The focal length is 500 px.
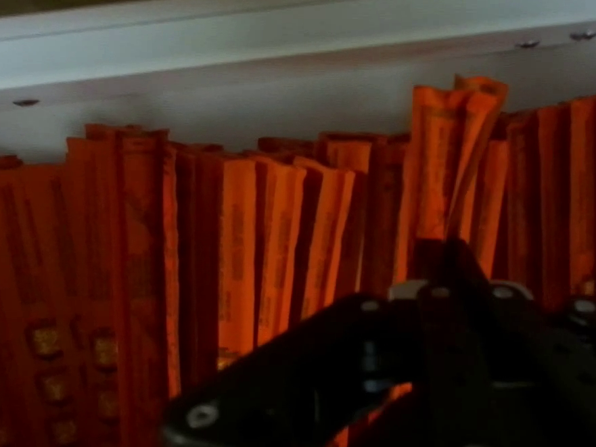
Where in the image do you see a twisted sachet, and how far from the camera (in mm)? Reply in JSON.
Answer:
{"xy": [477, 128], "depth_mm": 142}

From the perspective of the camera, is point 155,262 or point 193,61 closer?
point 193,61

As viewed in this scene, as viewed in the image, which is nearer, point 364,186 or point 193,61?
point 193,61

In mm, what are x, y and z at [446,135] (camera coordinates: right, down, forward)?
(44, -26, 144)

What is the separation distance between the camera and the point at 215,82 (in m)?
0.204

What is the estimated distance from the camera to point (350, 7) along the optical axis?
0.393 feet

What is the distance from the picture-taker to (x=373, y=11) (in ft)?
0.397

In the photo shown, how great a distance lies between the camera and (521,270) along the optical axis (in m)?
0.194

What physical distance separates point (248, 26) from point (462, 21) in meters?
0.054

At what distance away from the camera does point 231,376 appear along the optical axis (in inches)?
3.81

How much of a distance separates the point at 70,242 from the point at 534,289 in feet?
0.661

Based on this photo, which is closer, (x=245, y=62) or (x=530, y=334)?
(x=530, y=334)

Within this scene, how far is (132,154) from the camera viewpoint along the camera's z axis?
0.205 m

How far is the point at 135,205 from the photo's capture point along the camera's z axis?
20.9cm

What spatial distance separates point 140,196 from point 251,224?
0.048 meters

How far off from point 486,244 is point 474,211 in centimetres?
1.4

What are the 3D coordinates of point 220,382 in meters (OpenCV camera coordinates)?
(-0.014, 0.030, 0.095)

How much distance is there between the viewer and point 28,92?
0.163 m
